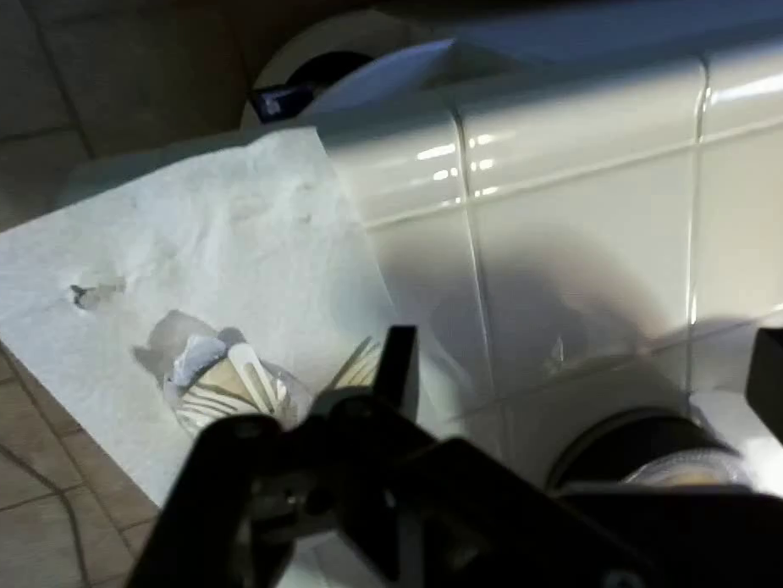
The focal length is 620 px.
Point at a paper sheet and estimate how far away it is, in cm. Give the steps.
Position in the image: (218, 247)
Edges: (44, 384), (364, 233)
Size in pixels = sqrt((364 - 44)^2 + (384 - 233)^2) = 354 px
Actual size: about 17.3 cm
Distance = focal length * actual size / size in pixels = 620 * 17.3 / 354 = 30.3 cm
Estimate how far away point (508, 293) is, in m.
0.39
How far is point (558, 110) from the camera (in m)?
0.34
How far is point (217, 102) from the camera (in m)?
1.14
